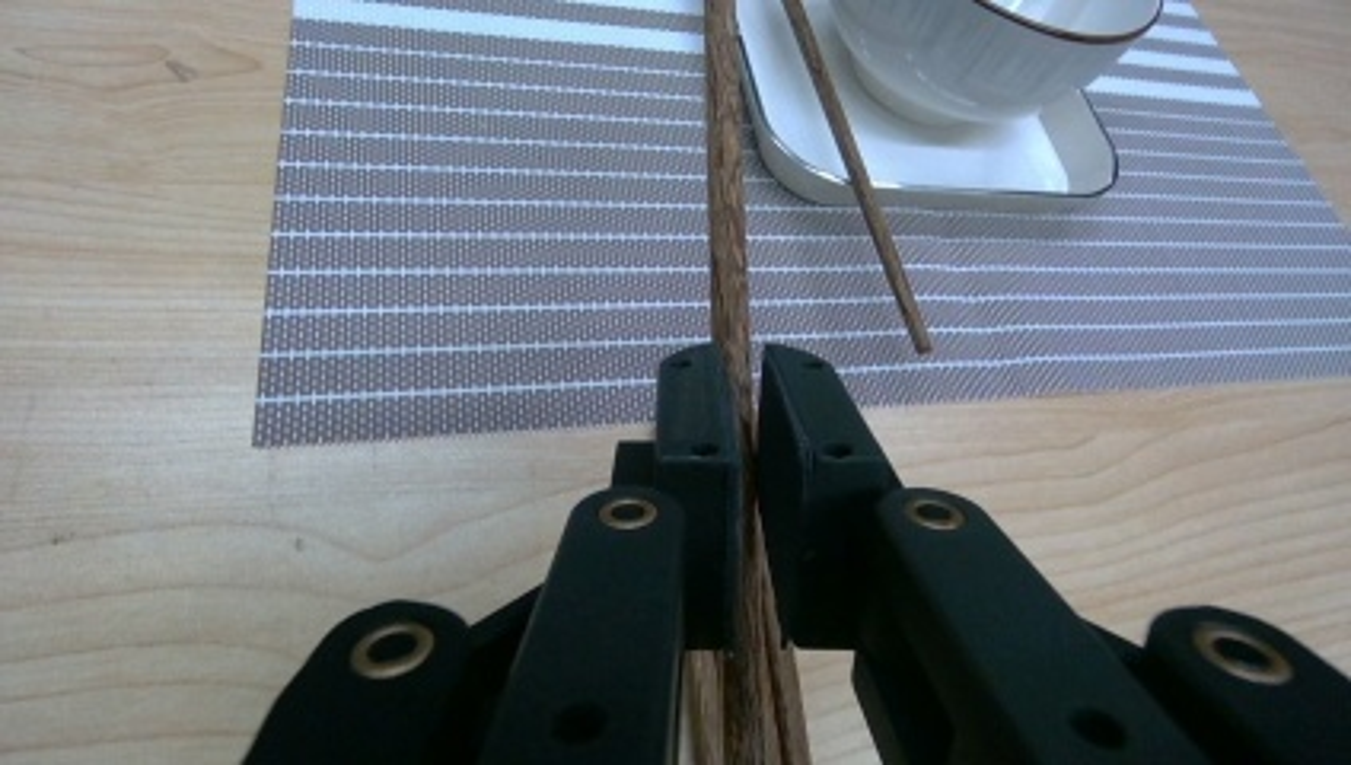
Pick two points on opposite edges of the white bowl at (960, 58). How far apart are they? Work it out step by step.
Real span ~ 8.3 cm
Opposite edges: (855, 62), (1113, 62)
Apparent span = 1113 - 855 = 258 px
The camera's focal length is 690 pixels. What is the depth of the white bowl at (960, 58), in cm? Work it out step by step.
Distance = focal length * real span / apparent span = 690 * 8.3 / 258 = 22.2 cm
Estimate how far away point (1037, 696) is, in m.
0.05
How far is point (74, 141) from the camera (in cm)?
19.0
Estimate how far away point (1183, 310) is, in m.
0.27
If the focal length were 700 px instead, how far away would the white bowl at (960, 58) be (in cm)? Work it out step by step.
Distance = focal length * real span / apparent span = 700 * 8.3 / 258 = 22.5 cm
